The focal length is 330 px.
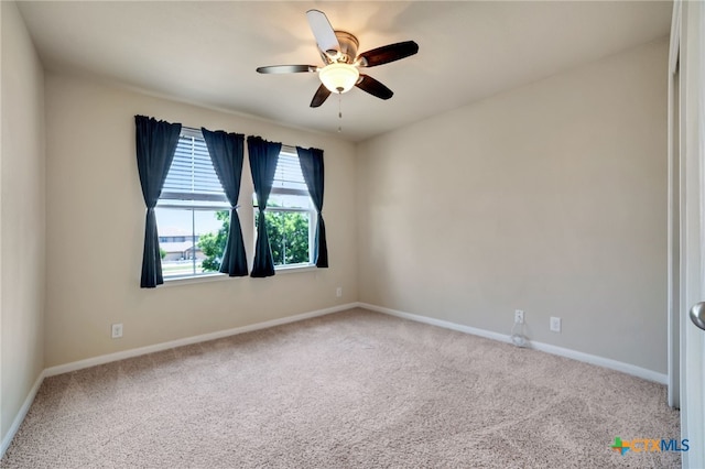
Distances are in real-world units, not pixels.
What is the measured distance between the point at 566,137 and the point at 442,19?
61.5 inches

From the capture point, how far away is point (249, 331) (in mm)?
3746

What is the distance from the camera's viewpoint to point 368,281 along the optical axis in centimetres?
477

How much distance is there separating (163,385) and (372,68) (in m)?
2.99

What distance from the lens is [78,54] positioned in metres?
2.45

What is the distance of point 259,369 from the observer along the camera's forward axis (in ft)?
8.97

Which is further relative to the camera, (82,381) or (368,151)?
(368,151)

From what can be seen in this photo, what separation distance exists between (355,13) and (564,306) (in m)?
2.86

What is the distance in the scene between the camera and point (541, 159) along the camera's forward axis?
9.87ft

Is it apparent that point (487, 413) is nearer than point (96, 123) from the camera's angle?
Yes

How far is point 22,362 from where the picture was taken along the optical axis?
2074 mm

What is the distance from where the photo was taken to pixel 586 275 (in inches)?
109

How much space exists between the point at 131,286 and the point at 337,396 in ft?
7.15

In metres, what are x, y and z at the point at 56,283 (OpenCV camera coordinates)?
(-2.42, 0.40, 2.70)

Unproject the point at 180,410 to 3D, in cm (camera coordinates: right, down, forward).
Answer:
(-111, 113, 212)

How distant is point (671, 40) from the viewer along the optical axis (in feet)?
7.00

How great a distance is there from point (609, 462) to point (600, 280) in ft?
5.04

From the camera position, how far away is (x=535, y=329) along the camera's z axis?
308 centimetres

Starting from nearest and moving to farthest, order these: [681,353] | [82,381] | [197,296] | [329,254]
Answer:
[681,353] < [82,381] < [197,296] < [329,254]

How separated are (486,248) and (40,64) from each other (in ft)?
13.7

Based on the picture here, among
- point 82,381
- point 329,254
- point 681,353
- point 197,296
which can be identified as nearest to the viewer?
point 681,353

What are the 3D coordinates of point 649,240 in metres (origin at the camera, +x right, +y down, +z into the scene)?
(2.21, 0.05, 2.46)

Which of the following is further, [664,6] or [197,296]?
[197,296]
